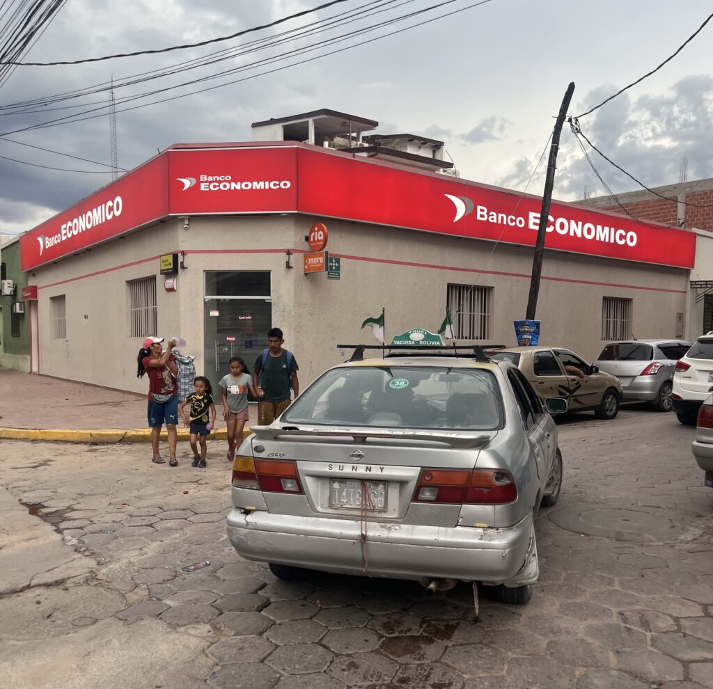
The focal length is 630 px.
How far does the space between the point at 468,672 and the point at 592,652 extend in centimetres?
67

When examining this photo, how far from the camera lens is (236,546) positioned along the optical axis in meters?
3.56

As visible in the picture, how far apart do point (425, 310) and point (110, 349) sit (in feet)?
26.8

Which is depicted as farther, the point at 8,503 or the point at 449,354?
the point at 8,503

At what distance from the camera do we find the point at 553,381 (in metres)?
10.6

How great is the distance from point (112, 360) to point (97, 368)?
1166 mm

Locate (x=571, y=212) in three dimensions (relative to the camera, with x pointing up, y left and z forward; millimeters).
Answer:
(3758, -6118, 17844)

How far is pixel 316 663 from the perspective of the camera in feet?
9.96

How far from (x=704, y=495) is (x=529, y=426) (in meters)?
2.97

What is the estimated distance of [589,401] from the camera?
1145 cm

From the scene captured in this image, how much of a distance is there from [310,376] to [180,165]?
4972mm

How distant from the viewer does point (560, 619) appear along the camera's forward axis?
349cm

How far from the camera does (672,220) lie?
2639cm

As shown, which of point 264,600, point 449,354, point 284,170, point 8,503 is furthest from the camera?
point 284,170

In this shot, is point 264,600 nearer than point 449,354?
Yes

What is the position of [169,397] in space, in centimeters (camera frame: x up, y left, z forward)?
(-66, 235, 789)

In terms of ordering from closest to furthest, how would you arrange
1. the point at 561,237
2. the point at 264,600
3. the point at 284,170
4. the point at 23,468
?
the point at 264,600 → the point at 23,468 → the point at 284,170 → the point at 561,237

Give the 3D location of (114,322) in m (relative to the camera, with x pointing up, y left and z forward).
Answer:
(0.56, 6.13, 15.88)

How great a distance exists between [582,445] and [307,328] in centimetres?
589

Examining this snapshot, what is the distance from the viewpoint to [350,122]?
36219 millimetres

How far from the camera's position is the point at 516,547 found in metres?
3.14

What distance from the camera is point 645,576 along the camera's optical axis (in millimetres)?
4102

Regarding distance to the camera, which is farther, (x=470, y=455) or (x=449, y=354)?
(x=449, y=354)
